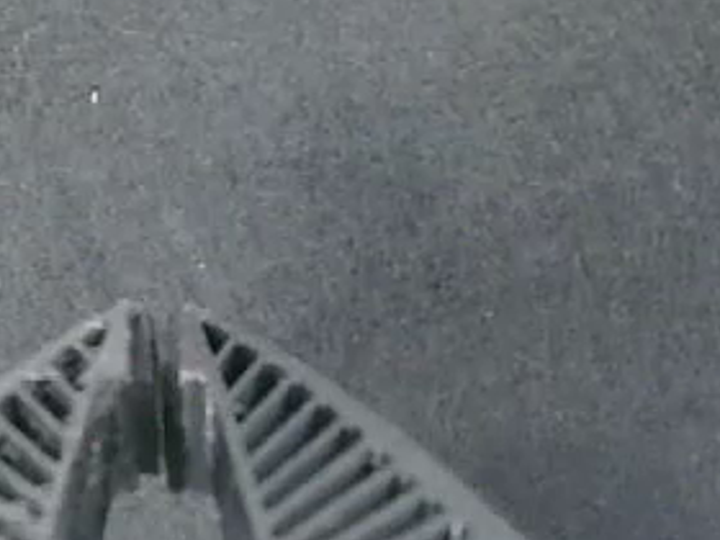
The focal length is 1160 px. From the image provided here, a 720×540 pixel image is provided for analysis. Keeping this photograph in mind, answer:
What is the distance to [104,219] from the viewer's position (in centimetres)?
17.0

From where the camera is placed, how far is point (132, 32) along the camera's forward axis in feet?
0.579

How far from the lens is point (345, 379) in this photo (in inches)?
6.53

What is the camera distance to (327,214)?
17.1 centimetres

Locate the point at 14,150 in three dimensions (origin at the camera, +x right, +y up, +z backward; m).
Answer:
(-0.052, 0.018, -0.171)

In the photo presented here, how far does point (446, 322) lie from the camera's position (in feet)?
0.553

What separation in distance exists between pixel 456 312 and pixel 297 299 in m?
0.023

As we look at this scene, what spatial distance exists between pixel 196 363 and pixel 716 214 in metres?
0.088

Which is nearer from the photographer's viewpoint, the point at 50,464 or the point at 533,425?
the point at 50,464

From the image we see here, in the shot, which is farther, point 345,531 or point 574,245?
point 574,245

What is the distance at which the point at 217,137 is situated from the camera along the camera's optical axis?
0.173 m

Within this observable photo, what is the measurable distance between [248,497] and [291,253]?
6.8 centimetres

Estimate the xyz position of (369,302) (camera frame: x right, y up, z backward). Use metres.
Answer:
(0.001, -0.005, -0.169)

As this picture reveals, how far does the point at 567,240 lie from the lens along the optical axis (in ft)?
0.564

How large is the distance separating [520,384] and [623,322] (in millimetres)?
17

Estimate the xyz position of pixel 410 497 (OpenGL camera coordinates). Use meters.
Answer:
(0.004, -0.019, -0.102)

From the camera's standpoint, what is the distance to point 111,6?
0.582 ft

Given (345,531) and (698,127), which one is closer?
(345,531)

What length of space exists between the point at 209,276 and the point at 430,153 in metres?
0.038

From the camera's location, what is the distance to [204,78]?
17.5cm

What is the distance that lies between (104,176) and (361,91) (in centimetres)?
4.1
